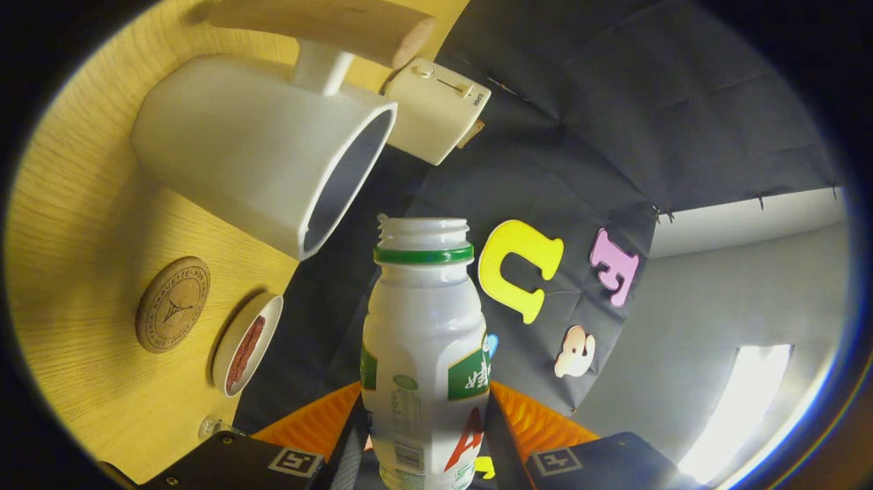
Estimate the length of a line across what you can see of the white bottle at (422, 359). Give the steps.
Actual size ≈ 5.1 cm
Opposite edges: (361, 358), (489, 361)
Size in pixels = sqrt((489 - 361)^2 + (361 - 358)^2) = 128 px
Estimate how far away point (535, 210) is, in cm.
102.8
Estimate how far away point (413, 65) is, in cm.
37.3
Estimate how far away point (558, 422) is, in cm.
9.4
